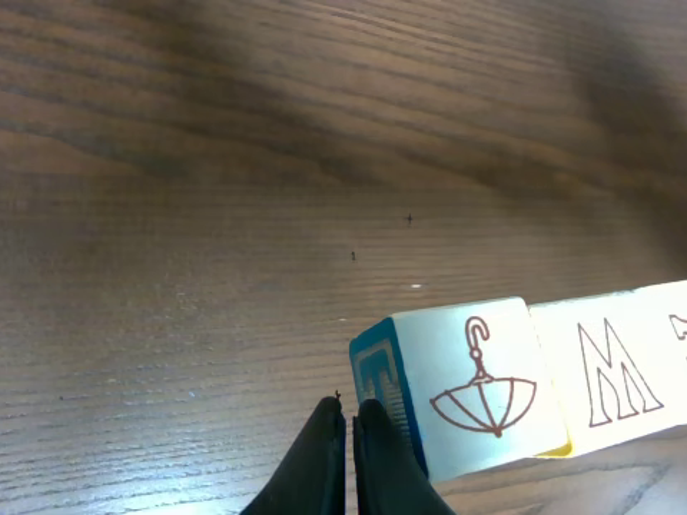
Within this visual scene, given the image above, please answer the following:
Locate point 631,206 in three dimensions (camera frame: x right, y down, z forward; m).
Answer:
(0.200, -0.035, 0.316)

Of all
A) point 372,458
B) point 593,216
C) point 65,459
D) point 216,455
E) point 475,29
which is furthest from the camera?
point 593,216

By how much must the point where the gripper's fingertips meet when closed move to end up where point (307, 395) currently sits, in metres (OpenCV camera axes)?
(-0.018, 0.030, 0.119)

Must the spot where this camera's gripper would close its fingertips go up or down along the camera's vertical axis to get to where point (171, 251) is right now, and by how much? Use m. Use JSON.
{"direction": "up", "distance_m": 0.037}

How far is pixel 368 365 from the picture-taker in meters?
0.098

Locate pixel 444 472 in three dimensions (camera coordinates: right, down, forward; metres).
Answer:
(0.018, 0.038, 0.080)

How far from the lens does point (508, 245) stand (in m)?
0.269

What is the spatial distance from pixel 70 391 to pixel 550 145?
0.289 m

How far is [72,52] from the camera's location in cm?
19.2

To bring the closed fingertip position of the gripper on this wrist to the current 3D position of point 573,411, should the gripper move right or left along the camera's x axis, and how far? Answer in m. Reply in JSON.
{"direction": "right", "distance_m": 0.045}

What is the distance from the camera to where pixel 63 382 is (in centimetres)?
17.8

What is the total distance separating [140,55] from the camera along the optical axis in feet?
0.664

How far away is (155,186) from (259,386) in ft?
0.320

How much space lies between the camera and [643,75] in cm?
33.7

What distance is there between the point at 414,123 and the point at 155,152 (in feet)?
0.438

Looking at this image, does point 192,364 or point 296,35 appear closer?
point 192,364

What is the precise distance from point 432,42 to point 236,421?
226mm

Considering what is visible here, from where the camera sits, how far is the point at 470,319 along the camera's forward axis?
0.304 ft

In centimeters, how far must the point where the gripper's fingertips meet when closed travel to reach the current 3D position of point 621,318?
6.7

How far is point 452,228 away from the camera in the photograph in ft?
0.837

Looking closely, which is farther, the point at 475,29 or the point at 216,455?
the point at 475,29

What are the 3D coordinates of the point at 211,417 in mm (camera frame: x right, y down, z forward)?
(-56, 67, 197)

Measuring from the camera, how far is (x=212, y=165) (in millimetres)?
209

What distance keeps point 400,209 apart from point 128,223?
0.425 feet

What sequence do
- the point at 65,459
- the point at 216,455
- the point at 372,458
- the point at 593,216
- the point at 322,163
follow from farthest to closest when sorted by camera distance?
the point at 593,216, the point at 322,163, the point at 216,455, the point at 65,459, the point at 372,458

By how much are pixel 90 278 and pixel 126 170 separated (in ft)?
0.152

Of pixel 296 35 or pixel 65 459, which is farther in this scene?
pixel 296 35
